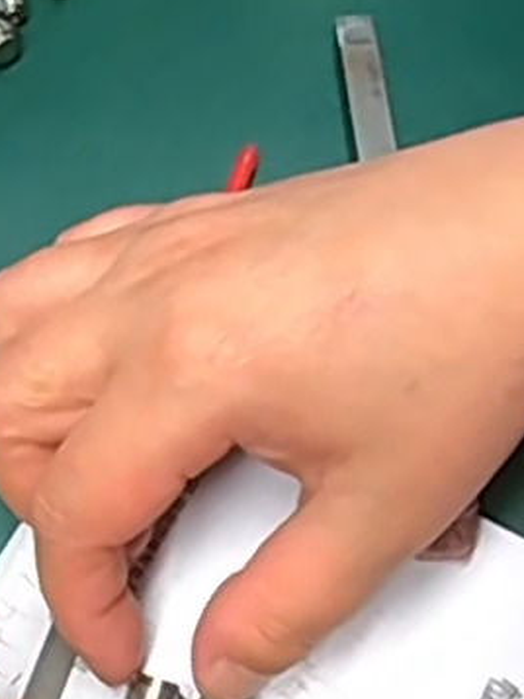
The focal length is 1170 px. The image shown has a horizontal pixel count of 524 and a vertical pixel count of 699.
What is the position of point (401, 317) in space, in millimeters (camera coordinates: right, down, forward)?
(24, -6, 209)

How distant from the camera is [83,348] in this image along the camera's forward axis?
0.221 meters

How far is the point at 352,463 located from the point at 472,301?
0.036 m

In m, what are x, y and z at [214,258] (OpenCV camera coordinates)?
(-0.009, -0.017, 0.217)

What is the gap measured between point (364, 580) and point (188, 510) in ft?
0.186

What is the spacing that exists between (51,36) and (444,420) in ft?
0.545

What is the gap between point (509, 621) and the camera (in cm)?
25.9

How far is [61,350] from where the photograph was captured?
0.221 meters

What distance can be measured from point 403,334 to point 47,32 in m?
0.157

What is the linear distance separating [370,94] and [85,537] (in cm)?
14.0

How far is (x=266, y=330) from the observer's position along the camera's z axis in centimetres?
20.6

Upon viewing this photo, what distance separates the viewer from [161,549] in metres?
0.262

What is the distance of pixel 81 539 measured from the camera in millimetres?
216

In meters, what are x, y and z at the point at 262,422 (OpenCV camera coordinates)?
(0.000, 0.013, 0.210)

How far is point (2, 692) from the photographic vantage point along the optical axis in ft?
0.812

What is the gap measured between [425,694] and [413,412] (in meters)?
0.074

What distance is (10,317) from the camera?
23.7cm

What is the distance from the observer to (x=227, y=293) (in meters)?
0.209
